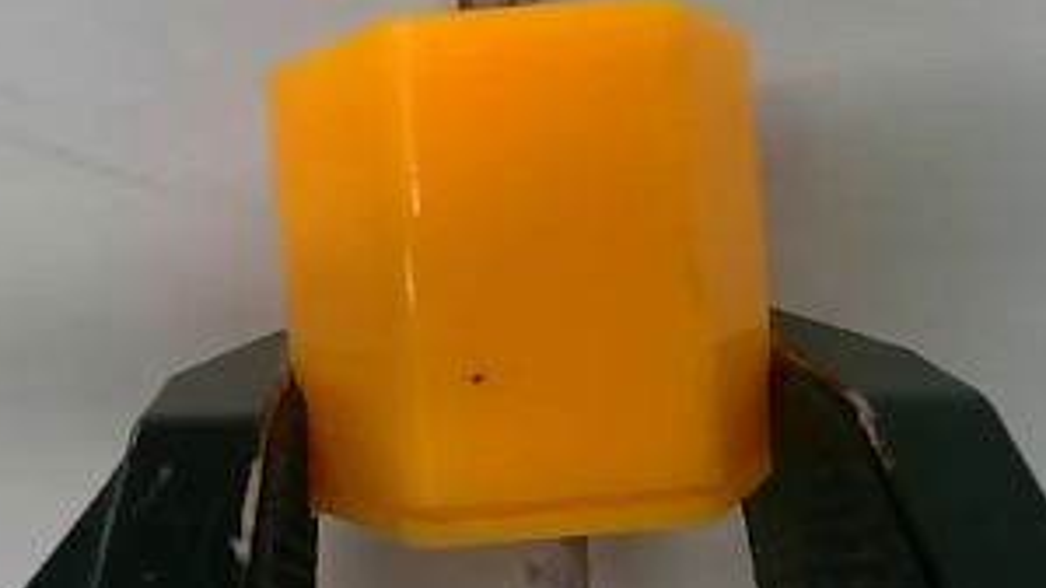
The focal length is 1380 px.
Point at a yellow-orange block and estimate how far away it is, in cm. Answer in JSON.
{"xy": [519, 204], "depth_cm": 7.9}
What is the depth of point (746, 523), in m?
0.094
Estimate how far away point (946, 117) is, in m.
0.110
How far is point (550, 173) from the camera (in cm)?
7.9
